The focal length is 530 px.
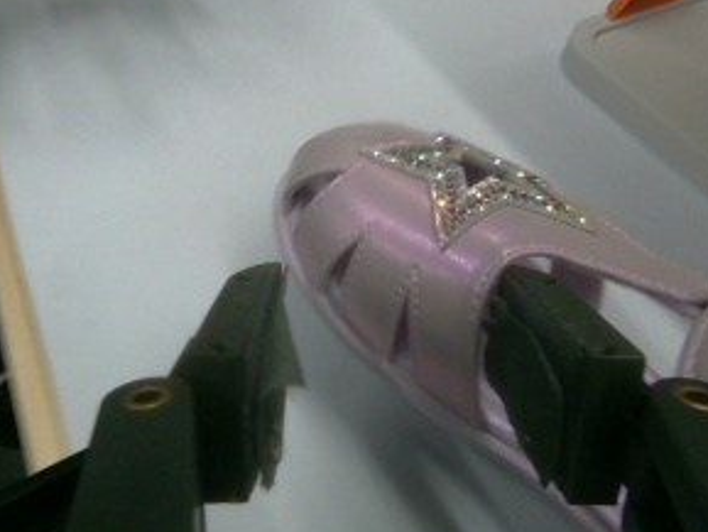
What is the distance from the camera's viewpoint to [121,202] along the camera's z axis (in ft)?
0.592

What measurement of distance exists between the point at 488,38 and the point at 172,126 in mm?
146

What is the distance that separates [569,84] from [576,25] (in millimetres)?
29

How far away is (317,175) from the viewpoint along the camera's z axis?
118mm

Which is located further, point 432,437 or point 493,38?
point 493,38

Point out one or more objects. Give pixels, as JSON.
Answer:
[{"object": "glittery star", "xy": [471, 187]}]

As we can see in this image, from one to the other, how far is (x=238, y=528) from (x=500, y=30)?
0.757ft

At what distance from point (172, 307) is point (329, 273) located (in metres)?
0.072

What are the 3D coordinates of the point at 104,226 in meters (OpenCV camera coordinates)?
(-0.083, -0.013, 0.174)

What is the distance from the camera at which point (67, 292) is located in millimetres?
160

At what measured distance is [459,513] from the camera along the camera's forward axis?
13.2cm

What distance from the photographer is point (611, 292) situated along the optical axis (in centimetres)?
17.0

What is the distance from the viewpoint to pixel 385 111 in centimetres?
21.3

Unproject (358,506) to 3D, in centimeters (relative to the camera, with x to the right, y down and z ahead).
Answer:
(0.1, 6.0, 13.1)

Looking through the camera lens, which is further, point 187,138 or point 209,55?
point 209,55

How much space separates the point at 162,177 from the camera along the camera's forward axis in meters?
0.187

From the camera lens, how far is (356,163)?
114 millimetres

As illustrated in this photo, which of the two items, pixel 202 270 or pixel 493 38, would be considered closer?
pixel 202 270
